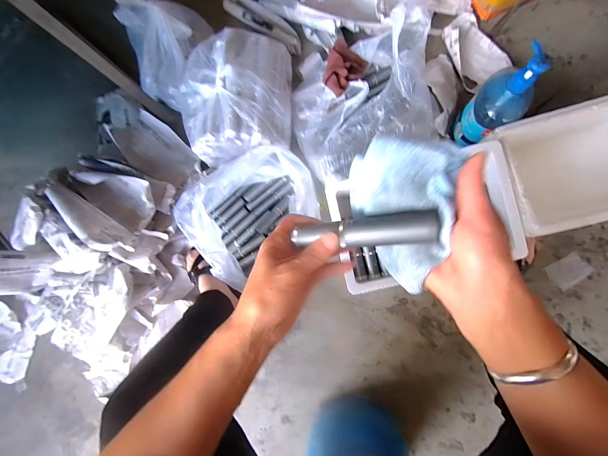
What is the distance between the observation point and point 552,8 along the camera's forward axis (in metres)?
0.664

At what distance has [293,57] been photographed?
78.6 cm

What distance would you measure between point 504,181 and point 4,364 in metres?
1.343

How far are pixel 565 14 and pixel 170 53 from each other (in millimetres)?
997

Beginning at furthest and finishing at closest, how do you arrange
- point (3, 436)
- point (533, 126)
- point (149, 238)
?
point (3, 436) → point (149, 238) → point (533, 126)

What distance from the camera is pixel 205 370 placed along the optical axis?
0.718ft

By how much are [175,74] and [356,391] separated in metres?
0.934

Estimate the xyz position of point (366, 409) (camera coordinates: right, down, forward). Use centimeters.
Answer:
(14.9, 43.0, 62.2)

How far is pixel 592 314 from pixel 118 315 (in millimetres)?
1135

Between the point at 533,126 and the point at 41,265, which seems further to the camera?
the point at 41,265

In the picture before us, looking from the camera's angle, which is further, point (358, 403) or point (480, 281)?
point (358, 403)

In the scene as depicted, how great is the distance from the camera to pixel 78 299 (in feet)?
2.141

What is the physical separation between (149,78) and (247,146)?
341 millimetres

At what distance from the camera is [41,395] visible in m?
0.744

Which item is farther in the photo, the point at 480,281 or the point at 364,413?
the point at 364,413

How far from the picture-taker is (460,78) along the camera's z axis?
67.0 centimetres

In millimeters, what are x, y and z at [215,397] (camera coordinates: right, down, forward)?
(-75, 143, 222)

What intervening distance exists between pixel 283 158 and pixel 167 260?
433mm

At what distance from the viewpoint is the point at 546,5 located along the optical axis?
0.667 meters

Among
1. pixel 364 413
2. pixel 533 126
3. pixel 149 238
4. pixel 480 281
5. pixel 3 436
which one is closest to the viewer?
pixel 480 281

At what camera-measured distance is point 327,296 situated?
0.670 meters

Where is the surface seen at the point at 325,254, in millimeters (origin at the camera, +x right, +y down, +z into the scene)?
(20, 24, 242)

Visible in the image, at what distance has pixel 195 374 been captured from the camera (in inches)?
8.74
